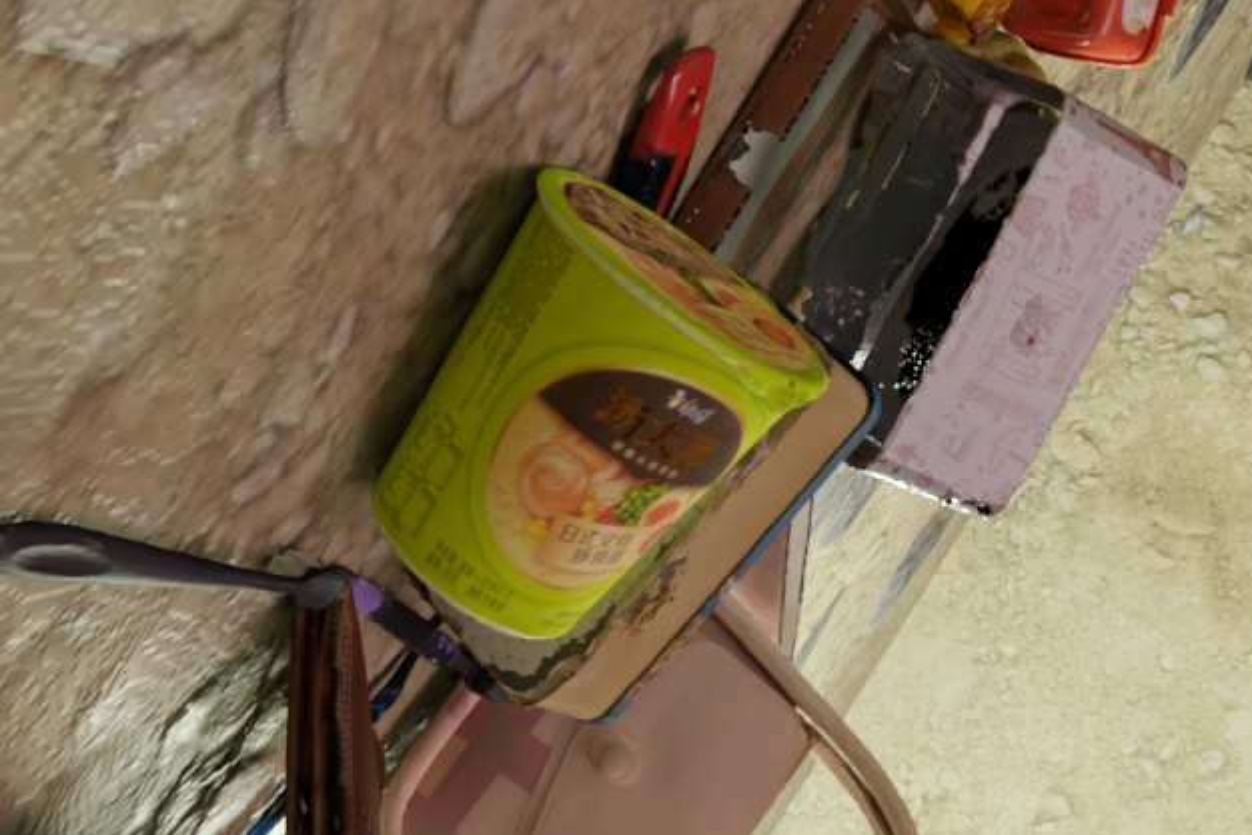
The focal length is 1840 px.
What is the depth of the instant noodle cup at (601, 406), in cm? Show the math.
Opposite edges: (703, 248), (447, 602)
True size ≈ 14.0 cm
Size in pixels = sqrt((703 - 447)^2 + (602 - 248)^2) = 437 px
Distance from the camera = focal length * true size / size in pixels = 1840 * 14.0 / 437 = 58.9 cm
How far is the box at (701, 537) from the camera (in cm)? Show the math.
Opposite edges: (446, 627), (869, 406)
True size ≈ 17.5 cm
Size in pixels = sqrt((869 - 446)^2 + (627 - 406)^2) = 477 px
Distance from the camera = focal length * true size / size in pixels = 1840 * 17.5 / 477 = 67.5 cm
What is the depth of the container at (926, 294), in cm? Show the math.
Opposite edges: (1005, 210), (864, 377)
True size ≈ 11.0 cm
Size in pixels = sqrt((1005 - 864)^2 + (377 - 210)^2) = 219 px
Distance from the camera = focal length * true size / size in pixels = 1840 * 11.0 / 219 = 92.4 cm
